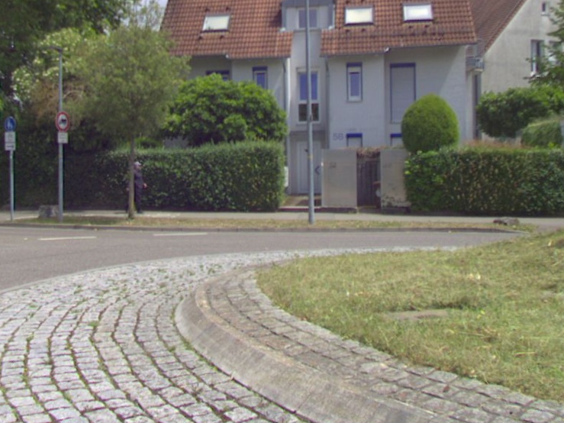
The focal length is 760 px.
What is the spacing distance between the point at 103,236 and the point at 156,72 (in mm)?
5210

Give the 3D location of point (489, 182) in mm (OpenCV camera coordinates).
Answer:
(6500, -921, 25193)

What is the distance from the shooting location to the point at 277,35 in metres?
30.8

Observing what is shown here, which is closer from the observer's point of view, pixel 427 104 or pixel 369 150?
pixel 427 104

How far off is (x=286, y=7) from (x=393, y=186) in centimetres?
933

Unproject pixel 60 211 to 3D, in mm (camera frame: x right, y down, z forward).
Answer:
(-7191, 43, 24215)

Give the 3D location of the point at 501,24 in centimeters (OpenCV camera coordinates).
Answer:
(1321, -1103, 4751)

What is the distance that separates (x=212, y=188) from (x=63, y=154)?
5906 mm

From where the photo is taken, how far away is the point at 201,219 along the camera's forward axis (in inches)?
939

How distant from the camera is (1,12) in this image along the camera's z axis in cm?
3208

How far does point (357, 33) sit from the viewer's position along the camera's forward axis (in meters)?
30.1

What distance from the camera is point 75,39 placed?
26739mm

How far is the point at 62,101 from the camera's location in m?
26.2

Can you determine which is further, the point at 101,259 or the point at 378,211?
the point at 378,211

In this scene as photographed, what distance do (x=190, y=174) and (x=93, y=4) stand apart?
30.8 ft

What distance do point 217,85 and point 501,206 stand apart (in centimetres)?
1022

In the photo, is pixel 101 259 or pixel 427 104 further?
pixel 427 104

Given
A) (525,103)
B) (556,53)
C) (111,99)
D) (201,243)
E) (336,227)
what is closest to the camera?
(201,243)

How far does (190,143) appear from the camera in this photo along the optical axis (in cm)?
3170

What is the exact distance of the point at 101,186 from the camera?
26.8m

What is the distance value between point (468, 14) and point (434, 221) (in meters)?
10.5

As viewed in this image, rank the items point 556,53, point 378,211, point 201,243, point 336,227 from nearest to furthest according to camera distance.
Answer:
point 201,243, point 336,227, point 378,211, point 556,53

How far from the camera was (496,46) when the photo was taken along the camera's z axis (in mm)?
47162
